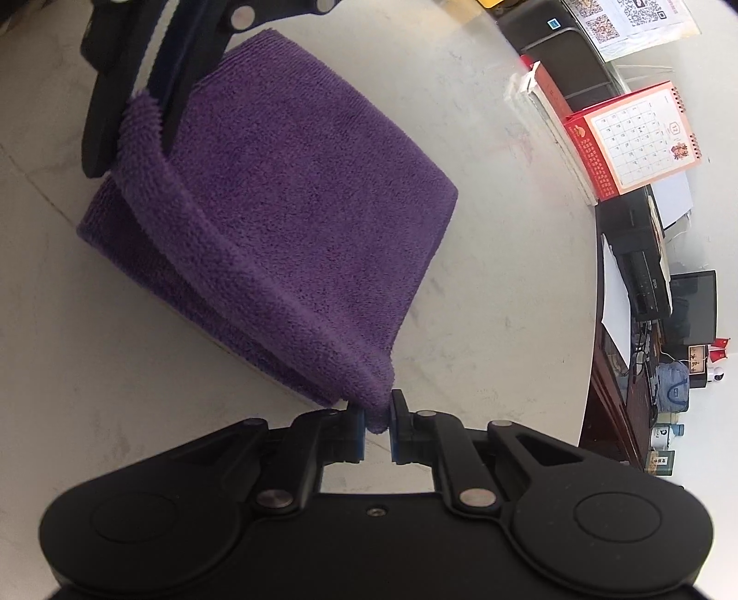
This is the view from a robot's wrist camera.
Quick check: how far is the point at (x=602, y=245) from the point at (x=514, y=234) in cm? Roughly is fine. Just the number.

51

Find the distance between the point at (x=235, y=130) and the point at (x=301, y=276). Answer in cm. Roughly is fine. Just the number.

7

Length of the straight line joining the point at (x=141, y=513) and the point at (x=616, y=507) in cm? Roughly is fine. Just the number.

8

Say which is nearer to the lens: the point at (x=514, y=234) or the point at (x=125, y=500).

point at (x=125, y=500)

